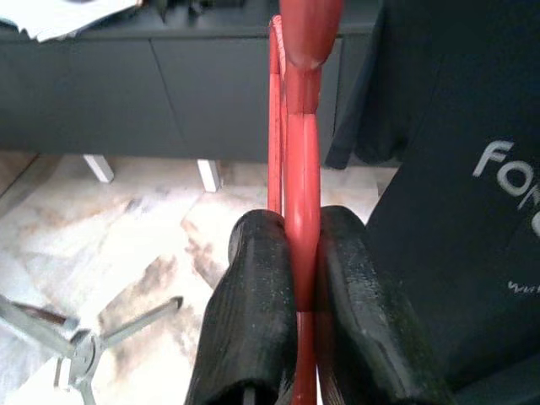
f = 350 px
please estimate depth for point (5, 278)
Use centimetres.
94.0 centimetres
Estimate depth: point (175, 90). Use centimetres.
74.3 centimetres
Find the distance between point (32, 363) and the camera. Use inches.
30.9 inches
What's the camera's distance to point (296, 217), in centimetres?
7.9 centimetres
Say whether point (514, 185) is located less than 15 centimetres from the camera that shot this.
no
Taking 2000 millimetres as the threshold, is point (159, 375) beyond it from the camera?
no
